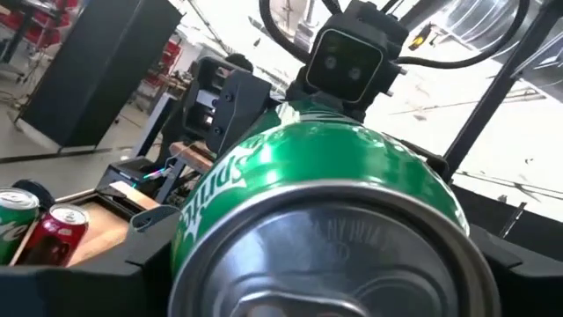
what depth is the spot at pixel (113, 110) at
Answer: Approximately 301 cm.
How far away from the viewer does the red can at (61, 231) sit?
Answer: Approximately 42 cm.
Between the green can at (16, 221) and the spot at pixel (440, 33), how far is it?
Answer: Approximately 432 cm.
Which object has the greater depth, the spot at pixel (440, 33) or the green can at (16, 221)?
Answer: The spot at pixel (440, 33).
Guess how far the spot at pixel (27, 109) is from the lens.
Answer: Approximately 268 cm.
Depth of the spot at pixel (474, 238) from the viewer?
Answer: Approximately 7 cm.
